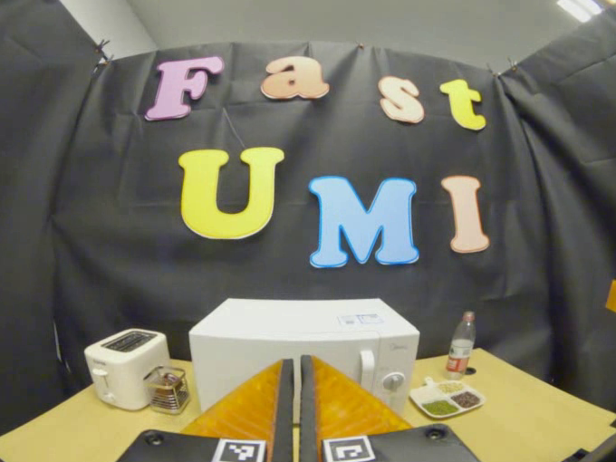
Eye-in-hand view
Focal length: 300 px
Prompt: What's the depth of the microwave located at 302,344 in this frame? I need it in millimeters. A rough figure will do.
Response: about 486 millimeters

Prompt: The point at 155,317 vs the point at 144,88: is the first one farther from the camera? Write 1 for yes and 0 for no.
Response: 0

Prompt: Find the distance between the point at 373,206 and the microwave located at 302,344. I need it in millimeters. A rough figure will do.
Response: about 610 millimeters

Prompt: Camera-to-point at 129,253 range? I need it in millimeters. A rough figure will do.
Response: about 818 millimeters

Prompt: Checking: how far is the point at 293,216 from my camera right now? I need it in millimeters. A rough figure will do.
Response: about 920 millimeters

